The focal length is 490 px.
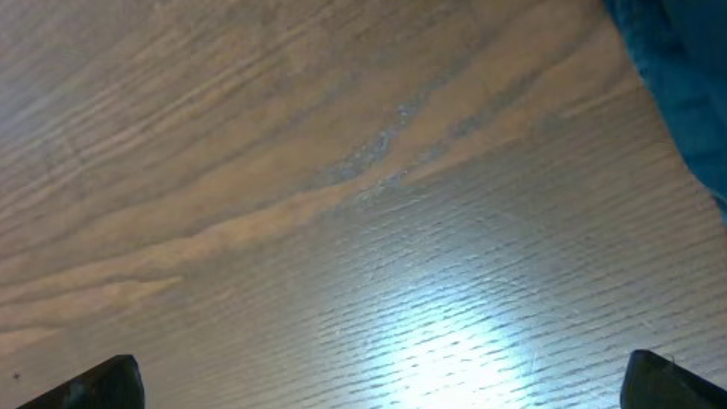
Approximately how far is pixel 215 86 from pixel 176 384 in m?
0.177

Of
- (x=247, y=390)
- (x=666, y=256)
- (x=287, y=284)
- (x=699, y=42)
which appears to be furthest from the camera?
(x=247, y=390)

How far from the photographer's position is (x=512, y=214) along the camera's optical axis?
0.218 m

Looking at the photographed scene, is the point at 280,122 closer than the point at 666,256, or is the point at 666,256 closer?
the point at 666,256

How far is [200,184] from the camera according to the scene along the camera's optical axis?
0.857 feet

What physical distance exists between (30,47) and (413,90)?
21.7 centimetres

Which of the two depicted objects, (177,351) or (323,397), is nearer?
(323,397)

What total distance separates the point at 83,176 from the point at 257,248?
0.114 m

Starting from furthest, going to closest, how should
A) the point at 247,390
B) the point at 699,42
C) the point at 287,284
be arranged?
the point at 247,390 > the point at 287,284 > the point at 699,42

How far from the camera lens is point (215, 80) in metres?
0.247

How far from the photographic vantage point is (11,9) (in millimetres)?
274

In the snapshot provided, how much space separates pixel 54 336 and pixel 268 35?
0.237 meters

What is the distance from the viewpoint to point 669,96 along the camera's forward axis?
186mm

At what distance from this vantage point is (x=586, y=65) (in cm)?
19.8

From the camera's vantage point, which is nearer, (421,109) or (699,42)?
(699,42)

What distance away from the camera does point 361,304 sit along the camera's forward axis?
0.812 feet

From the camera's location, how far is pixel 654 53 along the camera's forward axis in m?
0.183

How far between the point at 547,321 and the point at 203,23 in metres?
0.218

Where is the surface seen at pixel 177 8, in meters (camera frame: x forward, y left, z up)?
(0.246, 0.092, 0.097)

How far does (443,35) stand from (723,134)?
11.8 cm

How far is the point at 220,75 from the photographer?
0.246m

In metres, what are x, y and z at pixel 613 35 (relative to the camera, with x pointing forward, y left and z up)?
(0.193, -0.101, 0.068)

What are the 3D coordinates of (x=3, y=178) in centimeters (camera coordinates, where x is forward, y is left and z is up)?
(30.0, 21.7, 1.6)
